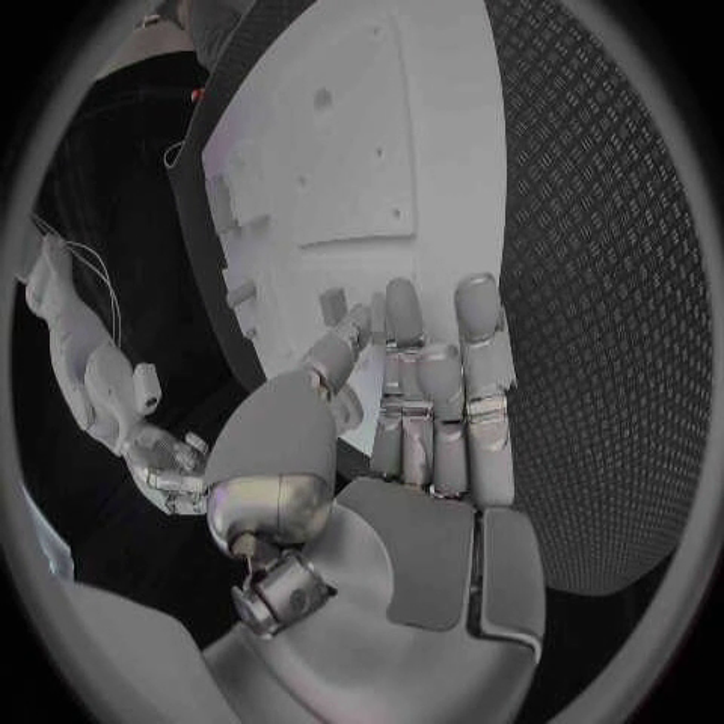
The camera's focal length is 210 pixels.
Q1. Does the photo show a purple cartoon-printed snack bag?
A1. no

Q2. Is pixel (300, 311) or is the board located at (349, 136) the farther one from the camera?
A2. pixel (300, 311)

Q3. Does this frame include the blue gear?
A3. no

